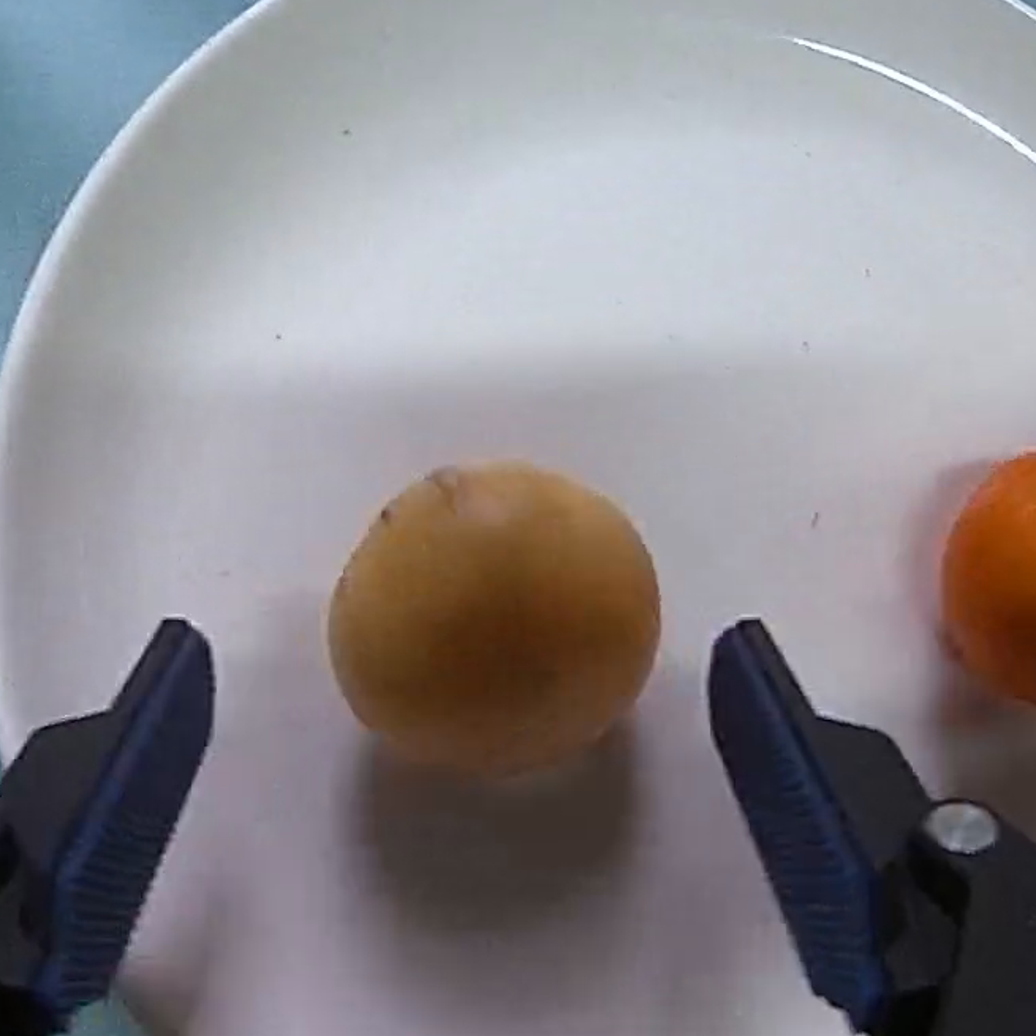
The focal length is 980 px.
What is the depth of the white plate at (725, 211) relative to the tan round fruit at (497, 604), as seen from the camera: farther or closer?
farther

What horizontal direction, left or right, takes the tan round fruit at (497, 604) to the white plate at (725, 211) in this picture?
right

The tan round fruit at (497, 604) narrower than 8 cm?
yes

